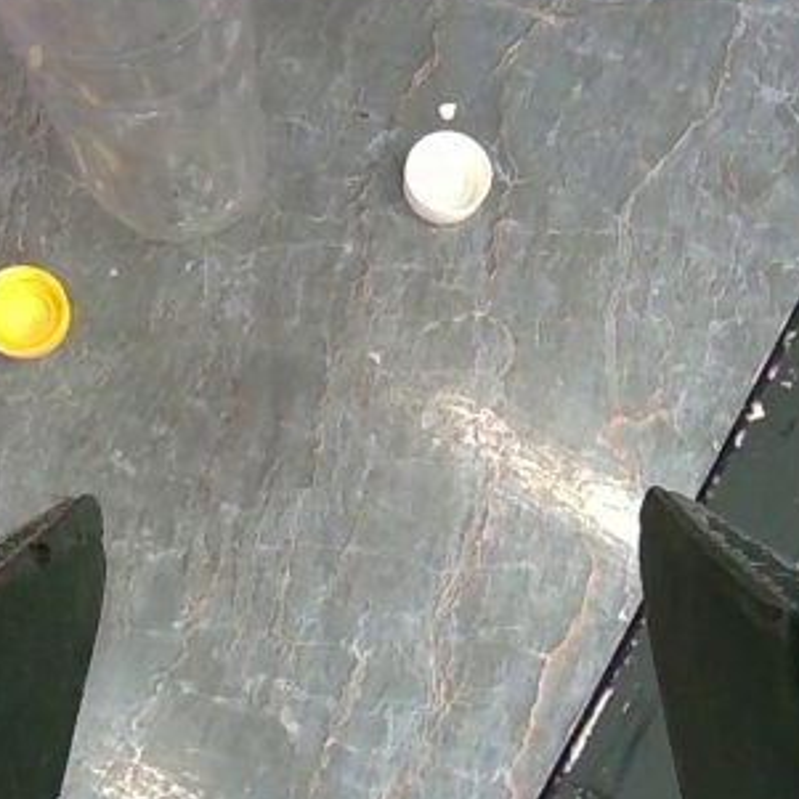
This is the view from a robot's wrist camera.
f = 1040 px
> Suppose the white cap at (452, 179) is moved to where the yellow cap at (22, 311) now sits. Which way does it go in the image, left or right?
left
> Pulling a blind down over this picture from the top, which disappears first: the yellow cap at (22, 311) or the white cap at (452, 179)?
the white cap
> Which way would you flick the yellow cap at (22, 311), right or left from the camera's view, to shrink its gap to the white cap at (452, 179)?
right
